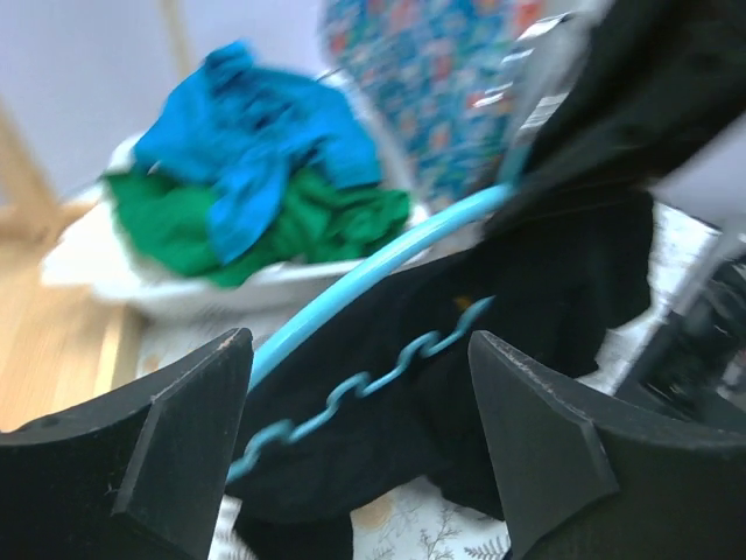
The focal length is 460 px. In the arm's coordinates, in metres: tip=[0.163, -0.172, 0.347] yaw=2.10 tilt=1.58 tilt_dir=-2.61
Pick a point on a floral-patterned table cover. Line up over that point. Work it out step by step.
Floral-patterned table cover: pixel (410, 524)
Going straight down, the gripper lands at: (342, 535)
Error right in the image ~ 0.063 m
Error up in the image ~ 0.018 m
Image right, in the arm's axes = (cos(yaw), sin(yaw)) = (cos(2.10), sin(2.10)) = (-0.505, 0.863)
Image up, in the arm's axes = (-sin(yaw), cos(yaw)) = (-0.863, -0.505)
Move = error right * image right + error up * image up = 0.063 * (-0.505, 0.863) + 0.018 * (-0.863, -0.505) = (-0.047, 0.045) m
Goal = tip + move = (0.163, -0.172) + (-0.047, 0.045) = (0.116, -0.127) m
Length of the move = sqrt((-0.047)**2 + 0.045**2) = 0.065 m
Lined up before moving (within 0.02 m)? 0.065 >= 0.02, so no
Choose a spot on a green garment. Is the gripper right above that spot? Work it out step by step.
Green garment: pixel (324, 224)
Going straight down, the gripper lands at: (342, 535)
Error right in the image ~ -0.029 m
Error up in the image ~ 0.264 m
Image right, in the arm's axes = (cos(yaw), sin(yaw)) = (cos(2.10), sin(2.10)) = (-0.505, 0.863)
Image up, in the arm's axes = (-sin(yaw), cos(yaw)) = (-0.863, -0.505)
Move = error right * image right + error up * image up = -0.029 * (-0.505, 0.863) + 0.264 * (-0.863, -0.505) = (-0.213, -0.158) m
Goal = tip + move = (0.163, -0.172) + (-0.213, -0.158) = (-0.050, -0.330) m
Length of the move = sqrt((-0.213)**2 + (-0.158)**2) = 0.265 m
Lined up (within 0.02 m)? 0.265 >= 0.02, so no
